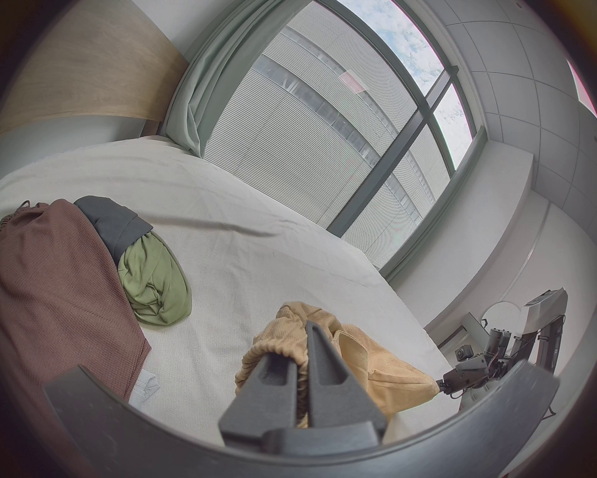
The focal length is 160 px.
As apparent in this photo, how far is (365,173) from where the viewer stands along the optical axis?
137.8 cm

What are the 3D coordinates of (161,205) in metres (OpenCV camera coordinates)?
(-0.328, -0.083, 0.315)

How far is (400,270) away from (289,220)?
5.672 feet

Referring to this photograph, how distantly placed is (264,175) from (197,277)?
1.021 meters

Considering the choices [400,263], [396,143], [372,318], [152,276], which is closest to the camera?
[152,276]

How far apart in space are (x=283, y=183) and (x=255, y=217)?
0.665 metres

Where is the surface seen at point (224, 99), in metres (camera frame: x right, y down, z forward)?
(-0.423, -0.811, 0.695)

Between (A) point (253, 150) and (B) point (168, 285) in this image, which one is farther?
(A) point (253, 150)

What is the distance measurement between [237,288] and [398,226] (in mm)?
1937

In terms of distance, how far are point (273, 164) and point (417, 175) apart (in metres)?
1.511

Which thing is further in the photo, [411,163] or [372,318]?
[411,163]

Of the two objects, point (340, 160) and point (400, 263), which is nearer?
point (340, 160)

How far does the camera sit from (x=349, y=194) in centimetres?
144.5

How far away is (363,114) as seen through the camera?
1.066 m

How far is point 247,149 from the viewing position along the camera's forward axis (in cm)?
99.3

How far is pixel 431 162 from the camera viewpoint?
4.563ft

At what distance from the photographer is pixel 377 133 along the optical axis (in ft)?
3.905

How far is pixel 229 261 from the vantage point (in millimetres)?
344

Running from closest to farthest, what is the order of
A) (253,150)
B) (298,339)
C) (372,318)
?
(298,339) < (372,318) < (253,150)

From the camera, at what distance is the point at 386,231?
1.686 m

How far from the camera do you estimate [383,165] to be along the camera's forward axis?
129.6cm

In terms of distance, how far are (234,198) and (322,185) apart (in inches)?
33.82

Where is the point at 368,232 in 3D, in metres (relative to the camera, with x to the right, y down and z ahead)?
(0.748, -0.072, 1.616)
